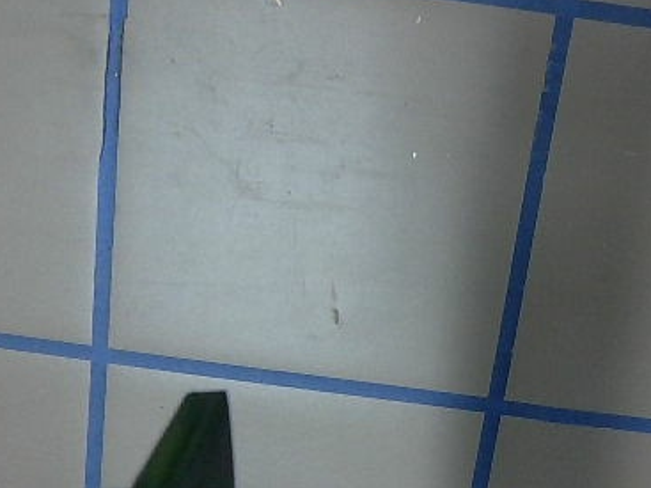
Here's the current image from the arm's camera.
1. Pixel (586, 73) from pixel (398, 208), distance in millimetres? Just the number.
128
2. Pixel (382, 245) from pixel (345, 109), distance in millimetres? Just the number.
81
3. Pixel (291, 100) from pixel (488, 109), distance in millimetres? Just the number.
109
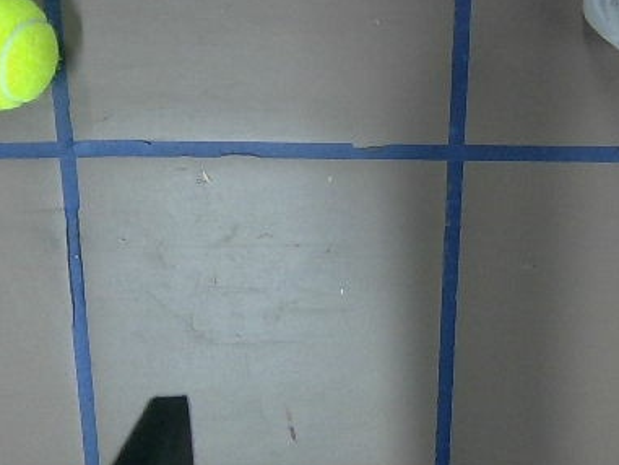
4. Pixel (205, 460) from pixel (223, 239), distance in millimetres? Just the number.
159
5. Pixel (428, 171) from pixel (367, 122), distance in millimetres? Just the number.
48
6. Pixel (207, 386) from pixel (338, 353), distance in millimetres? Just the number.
91
